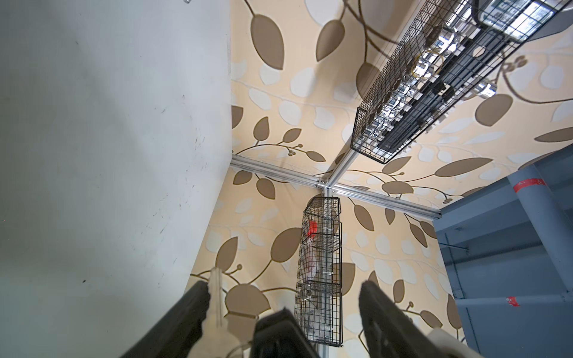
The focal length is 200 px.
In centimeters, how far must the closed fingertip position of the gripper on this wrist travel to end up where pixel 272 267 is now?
60.3

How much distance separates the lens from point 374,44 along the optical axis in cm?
42.8

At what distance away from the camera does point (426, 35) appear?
296mm

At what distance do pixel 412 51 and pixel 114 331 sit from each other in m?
0.556

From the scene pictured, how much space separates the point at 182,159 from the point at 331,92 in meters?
0.401

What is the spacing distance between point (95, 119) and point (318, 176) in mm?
731

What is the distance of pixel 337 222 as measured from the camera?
29.52 inches

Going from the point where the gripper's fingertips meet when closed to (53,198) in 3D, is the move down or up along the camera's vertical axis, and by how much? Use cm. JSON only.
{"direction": "up", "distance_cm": 3.9}

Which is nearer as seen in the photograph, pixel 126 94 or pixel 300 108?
pixel 126 94

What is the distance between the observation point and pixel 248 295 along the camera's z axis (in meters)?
0.599

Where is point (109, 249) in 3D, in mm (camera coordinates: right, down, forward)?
(-180, 67, 204)

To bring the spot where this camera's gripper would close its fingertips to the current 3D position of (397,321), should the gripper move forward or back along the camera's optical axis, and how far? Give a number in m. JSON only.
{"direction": "back", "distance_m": 0.026}

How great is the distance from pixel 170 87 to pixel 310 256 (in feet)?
1.653

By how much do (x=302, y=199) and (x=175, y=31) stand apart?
651 mm

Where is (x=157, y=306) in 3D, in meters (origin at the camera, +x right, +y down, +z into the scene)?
(-0.231, 0.214, 0.359)

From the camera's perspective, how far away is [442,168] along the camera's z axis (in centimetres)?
69.4

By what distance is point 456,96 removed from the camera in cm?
32.1

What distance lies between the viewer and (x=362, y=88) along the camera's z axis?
509 millimetres

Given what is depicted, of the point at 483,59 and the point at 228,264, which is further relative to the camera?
the point at 228,264

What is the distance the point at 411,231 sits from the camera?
848mm

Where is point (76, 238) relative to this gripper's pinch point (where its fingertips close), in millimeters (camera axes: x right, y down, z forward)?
(-169, -6, 68)

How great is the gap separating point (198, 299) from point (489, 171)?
0.937 metres

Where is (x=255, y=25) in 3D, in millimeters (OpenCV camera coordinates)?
(-65, -311, 432)

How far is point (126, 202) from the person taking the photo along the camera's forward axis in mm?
213

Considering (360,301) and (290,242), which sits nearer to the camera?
(360,301)

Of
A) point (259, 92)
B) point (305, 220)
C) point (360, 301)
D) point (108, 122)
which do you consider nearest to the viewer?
point (360, 301)

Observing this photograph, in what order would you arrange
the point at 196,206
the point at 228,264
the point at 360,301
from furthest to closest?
the point at 228,264
the point at 196,206
the point at 360,301
